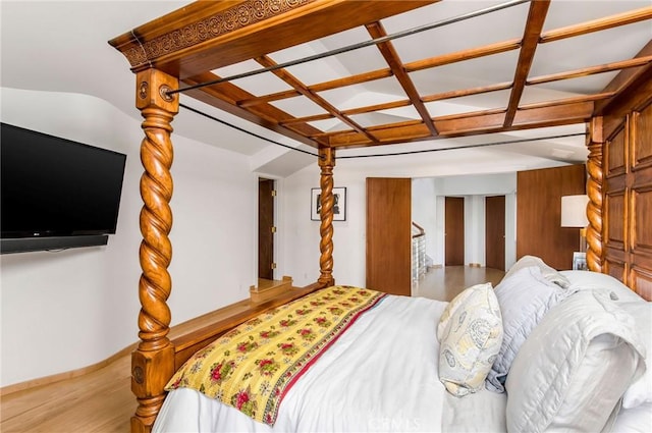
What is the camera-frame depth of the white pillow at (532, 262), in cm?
169.5
